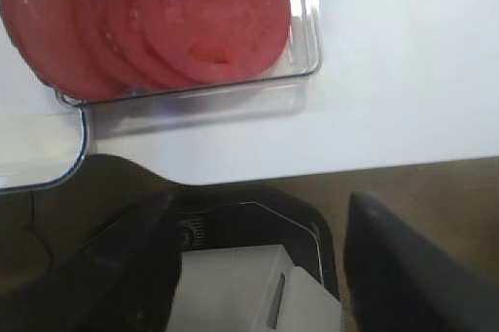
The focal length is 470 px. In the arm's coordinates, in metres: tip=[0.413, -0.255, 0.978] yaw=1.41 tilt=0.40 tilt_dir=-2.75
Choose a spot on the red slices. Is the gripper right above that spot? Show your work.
Red slices: at (145, 8)
Where the gripper would land: (319, 178)
Offset right in the picture ~ -0.083 m
Offset up in the picture ~ 0.088 m
Picture right, in the arm's axes = (cos(yaw), sin(yaw)) = (cos(1.41), sin(1.41)) = (0.160, 0.987)
Picture up, in the arm's axes = (-sin(yaw), cos(yaw)) = (-0.987, 0.160)
Move = offset right * picture right + offset up * picture up = -0.083 * (0.160, 0.987) + 0.088 * (-0.987, 0.160) = (-0.100, -0.068) m
Target = tip + move = (0.413, -0.255) + (-0.100, -0.068) = (0.313, -0.323) m
Length of the move = sqrt((-0.100)**2 + (-0.068)**2) = 0.121 m
Lined up (within 0.02 m)? 0.121 >= 0.02, so no
